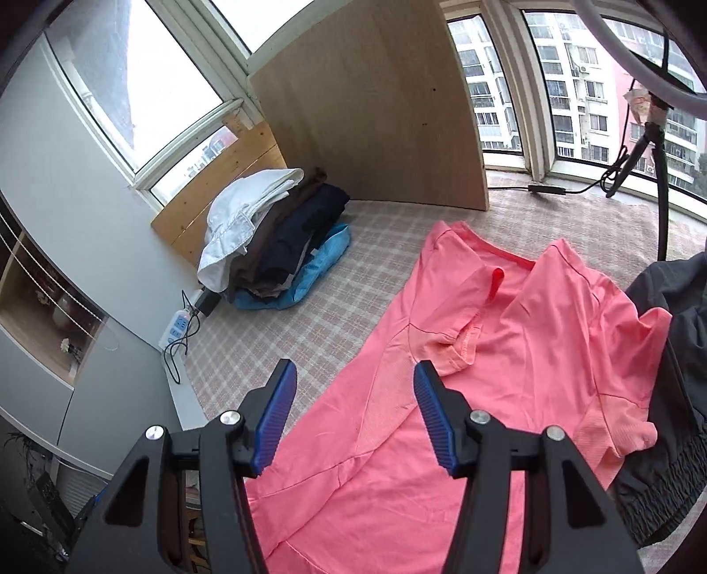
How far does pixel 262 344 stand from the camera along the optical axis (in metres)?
0.462

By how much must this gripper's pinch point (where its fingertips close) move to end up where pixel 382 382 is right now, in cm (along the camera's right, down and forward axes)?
(3.2, 6.4, 17.0)

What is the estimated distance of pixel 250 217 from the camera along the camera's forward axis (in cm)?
43.1

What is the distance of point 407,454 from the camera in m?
0.241

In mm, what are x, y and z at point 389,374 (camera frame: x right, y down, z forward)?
(40, 91, 302)

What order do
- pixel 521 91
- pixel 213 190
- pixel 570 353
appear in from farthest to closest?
pixel 213 190 → pixel 521 91 → pixel 570 353

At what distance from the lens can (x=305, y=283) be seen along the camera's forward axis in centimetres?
46.8

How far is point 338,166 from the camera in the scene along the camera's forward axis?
22.73 inches

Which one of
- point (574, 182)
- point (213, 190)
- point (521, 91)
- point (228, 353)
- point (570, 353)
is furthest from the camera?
point (213, 190)

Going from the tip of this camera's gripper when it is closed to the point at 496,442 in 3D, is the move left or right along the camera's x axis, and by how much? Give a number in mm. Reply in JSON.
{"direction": "right", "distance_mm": 38}

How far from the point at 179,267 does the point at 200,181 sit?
0.253 m

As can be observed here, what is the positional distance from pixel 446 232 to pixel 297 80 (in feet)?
1.546

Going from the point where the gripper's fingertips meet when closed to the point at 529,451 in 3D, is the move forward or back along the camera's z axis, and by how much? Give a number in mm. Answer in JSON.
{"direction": "back", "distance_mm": 70}

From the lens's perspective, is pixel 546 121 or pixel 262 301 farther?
pixel 262 301

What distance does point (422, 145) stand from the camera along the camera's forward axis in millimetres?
401

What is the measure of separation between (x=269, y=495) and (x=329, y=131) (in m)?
0.662

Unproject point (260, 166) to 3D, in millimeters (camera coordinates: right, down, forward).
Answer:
(-277, -381, 710)

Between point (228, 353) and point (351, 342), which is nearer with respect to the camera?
point (351, 342)

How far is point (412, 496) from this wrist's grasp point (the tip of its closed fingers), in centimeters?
18.9

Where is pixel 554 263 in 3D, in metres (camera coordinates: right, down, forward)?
(0.240, -0.037, 0.260)

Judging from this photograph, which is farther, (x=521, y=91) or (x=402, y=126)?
(x=402, y=126)

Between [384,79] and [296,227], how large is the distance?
0.992ft

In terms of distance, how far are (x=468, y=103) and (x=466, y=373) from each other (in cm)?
36.5

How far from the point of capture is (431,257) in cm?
36.2

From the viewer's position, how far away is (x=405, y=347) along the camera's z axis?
0.312 meters

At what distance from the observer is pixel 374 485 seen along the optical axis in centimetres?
23.3

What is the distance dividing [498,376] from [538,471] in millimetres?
220
